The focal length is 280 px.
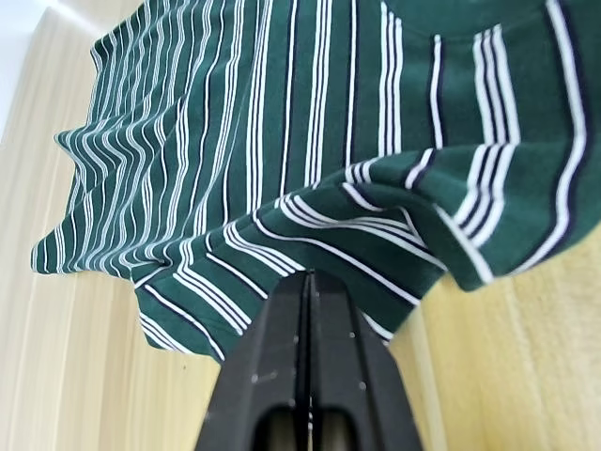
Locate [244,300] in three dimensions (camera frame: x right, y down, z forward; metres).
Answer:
(-0.027, 0.025, 0.127)

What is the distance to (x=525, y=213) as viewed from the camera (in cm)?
8.0

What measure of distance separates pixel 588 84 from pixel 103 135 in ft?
1.12

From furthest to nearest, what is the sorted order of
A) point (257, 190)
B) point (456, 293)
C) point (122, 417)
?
point (122, 417), point (257, 190), point (456, 293)

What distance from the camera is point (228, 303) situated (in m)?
0.13

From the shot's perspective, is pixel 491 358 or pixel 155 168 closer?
pixel 491 358

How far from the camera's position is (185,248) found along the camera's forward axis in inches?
6.28

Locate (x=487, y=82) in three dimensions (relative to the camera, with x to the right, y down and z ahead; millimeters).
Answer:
(66, -59, 103)

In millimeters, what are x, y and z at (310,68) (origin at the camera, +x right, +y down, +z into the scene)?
(3, -90, 144)

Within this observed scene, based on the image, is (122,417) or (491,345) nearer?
(491,345)

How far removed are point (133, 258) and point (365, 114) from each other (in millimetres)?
180

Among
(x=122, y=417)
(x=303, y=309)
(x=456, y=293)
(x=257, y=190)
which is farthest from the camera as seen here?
(x=122, y=417)

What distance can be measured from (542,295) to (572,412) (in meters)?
0.03

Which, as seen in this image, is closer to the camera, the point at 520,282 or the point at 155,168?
the point at 520,282

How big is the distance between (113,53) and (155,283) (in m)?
0.32

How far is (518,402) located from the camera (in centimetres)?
8.7

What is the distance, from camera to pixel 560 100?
8.7 cm

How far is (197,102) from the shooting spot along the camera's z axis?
20.1 cm

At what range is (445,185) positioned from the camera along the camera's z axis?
8.5 centimetres

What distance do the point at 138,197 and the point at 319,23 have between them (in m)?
0.18

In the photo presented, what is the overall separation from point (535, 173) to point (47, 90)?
2.190 feet

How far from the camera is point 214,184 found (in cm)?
17.0

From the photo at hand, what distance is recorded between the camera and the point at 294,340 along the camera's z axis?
0.06 m
